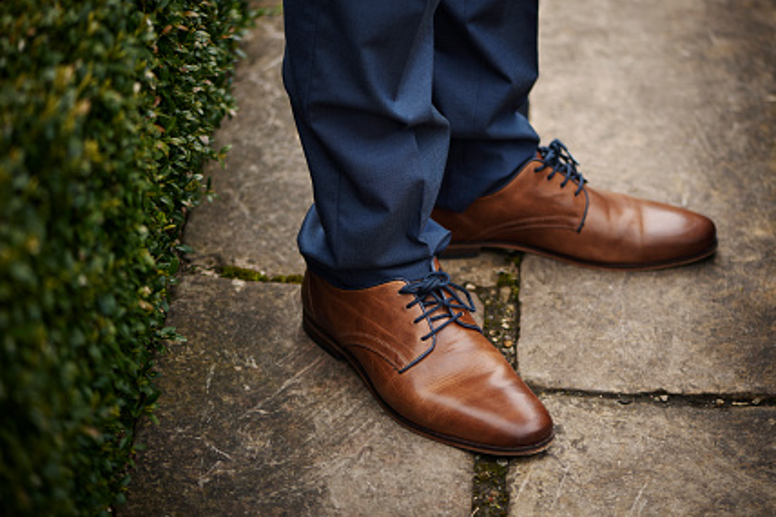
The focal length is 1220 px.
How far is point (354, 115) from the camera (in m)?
1.01
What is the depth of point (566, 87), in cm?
145.0
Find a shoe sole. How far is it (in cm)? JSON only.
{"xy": [475, 251], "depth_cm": 123.7}
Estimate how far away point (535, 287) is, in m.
1.21
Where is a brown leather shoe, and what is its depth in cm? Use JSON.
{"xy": [577, 220], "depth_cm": 121.3}
